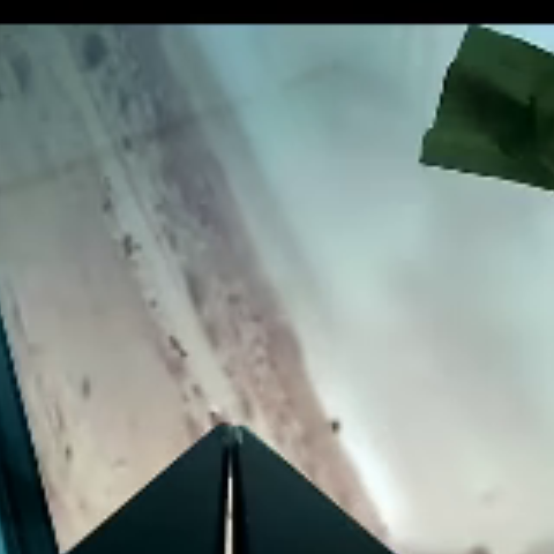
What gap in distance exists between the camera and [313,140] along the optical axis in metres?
0.594

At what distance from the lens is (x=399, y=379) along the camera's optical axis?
0.484 metres

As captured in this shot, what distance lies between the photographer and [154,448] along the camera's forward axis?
478mm

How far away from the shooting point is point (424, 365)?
1.605 ft

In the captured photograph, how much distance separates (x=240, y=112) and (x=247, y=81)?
30 millimetres

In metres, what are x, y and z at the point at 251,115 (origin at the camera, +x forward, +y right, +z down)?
(0.604, -0.020, -0.119)

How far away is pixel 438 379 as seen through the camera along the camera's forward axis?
1.589 feet

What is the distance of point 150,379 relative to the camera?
19.72 inches

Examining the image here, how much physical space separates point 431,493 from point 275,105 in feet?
1.014

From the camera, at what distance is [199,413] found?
1.592ft

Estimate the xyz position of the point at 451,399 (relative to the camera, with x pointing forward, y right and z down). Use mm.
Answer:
(477, 104, 74)

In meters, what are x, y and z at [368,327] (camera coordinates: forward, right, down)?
(0.505, 0.058, 0.032)

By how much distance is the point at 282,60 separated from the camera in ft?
2.064

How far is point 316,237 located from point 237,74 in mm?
162

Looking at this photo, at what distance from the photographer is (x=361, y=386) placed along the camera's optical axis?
0.484 metres
